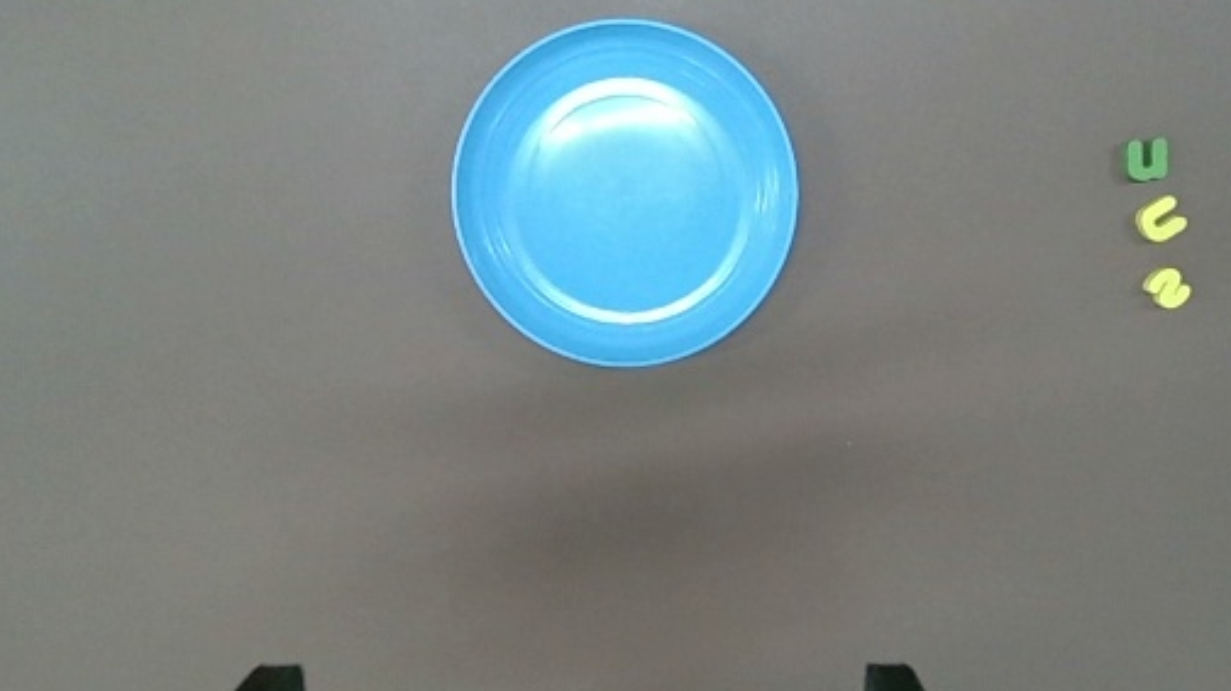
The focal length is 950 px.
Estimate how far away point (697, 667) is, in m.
0.614
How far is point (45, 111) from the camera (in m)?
0.553
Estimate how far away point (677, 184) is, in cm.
55.6
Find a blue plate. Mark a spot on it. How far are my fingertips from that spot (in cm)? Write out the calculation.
Where the fingertips would meet: at (588, 685), depth ≈ 16.4 cm
Blue plate: at (628, 194), depth ≈ 55.7 cm
Forward = object depth - fingertip depth = 55.7 - 16.4 = 39.3 cm
Right of the fingertips ≈ -0.1 cm
Down from the fingertips ≈ -14.1 cm
Straight-line distance = √(forward² + right² + down²) = √(39.3² + (-0.1)² + (-14.1)²) = 41.8 cm
